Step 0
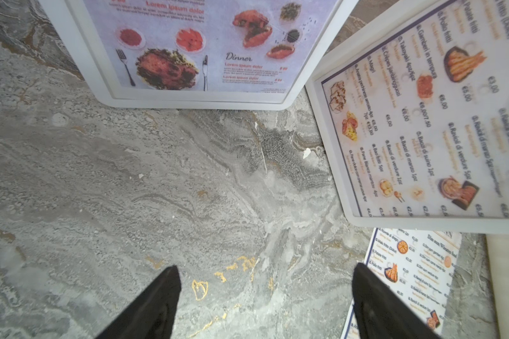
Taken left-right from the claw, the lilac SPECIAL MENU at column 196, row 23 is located 4 cm left.
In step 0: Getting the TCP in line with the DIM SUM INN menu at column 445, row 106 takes 13 cm right and 5 cm up.
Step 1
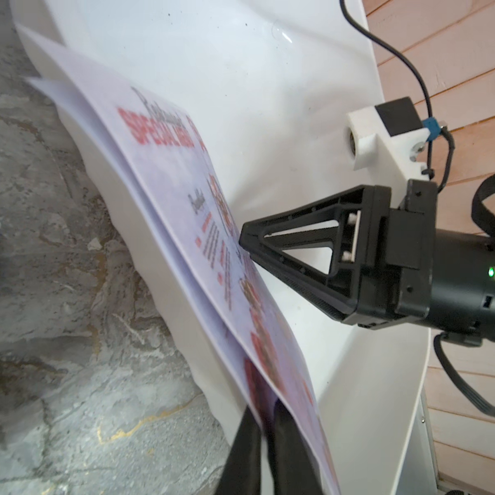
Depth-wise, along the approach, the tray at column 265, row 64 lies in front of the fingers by 21 cm.
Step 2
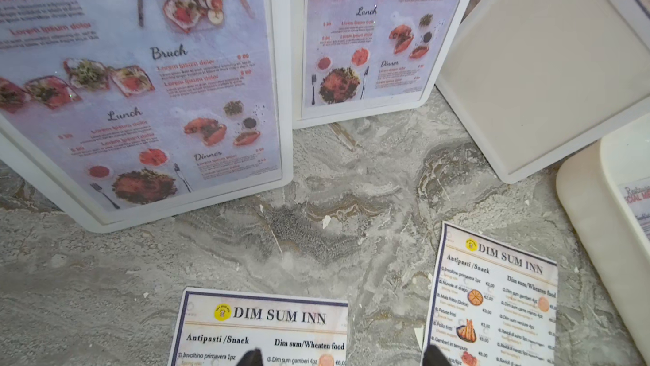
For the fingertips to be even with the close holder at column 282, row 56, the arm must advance 13 cm.
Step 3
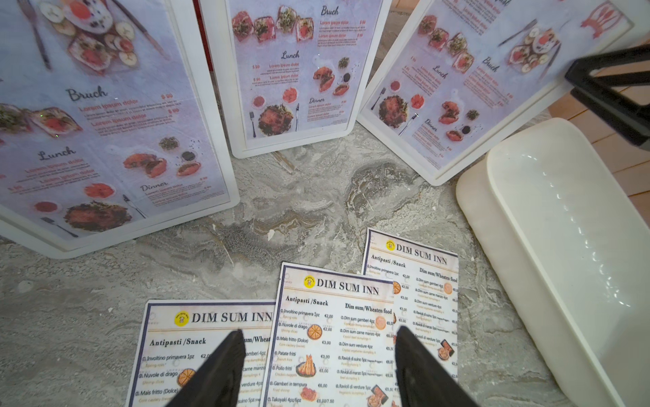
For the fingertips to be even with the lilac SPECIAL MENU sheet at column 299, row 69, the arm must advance 19 cm.
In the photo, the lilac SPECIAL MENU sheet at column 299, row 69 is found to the left of the gripper.
